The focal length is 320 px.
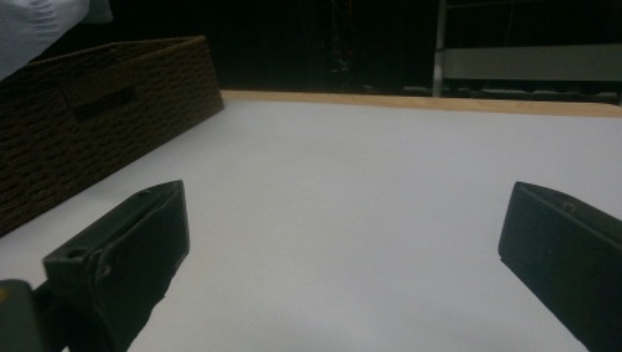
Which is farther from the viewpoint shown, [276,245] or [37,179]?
[37,179]

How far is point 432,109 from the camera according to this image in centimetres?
43.5

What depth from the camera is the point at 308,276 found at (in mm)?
228

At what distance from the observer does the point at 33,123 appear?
0.327 metres

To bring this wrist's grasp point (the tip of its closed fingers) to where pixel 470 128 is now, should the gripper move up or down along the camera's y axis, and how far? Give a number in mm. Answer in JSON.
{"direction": "up", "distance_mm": 65}

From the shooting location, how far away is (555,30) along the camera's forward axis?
1.468 metres

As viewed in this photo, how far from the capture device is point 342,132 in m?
0.410

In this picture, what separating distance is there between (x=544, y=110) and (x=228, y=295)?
441 millimetres

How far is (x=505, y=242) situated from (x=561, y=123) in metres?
0.357

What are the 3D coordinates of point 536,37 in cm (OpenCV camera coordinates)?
(108.0, -66.6, 150.7)

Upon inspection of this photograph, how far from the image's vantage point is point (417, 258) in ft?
0.741

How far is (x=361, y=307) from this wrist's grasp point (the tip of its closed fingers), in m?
0.118

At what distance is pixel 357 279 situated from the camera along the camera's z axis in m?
0.219

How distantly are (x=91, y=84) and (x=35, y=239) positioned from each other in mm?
180

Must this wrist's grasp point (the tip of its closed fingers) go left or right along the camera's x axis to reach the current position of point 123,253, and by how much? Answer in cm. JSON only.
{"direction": "left", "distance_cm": 4.5}

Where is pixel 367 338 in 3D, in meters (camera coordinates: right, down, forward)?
(0.034, 0.094, 0.184)

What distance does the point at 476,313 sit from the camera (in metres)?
0.187

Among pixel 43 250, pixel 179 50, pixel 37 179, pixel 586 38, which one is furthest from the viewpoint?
pixel 586 38

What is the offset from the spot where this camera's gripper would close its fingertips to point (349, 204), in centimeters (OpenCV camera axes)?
(2.7, 1.7, 17.5)

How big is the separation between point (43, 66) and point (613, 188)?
0.762 metres

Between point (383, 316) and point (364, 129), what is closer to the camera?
point (383, 316)

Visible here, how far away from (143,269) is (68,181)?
0.384m

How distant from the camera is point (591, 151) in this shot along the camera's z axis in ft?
0.980

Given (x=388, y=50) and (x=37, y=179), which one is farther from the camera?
(x=388, y=50)

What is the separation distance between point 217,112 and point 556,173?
0.469 m

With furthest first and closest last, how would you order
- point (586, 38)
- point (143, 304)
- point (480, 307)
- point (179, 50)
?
point (586, 38)
point (179, 50)
point (480, 307)
point (143, 304)

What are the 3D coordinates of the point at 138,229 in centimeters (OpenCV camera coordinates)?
(-3.5, 1.1, 6.5)
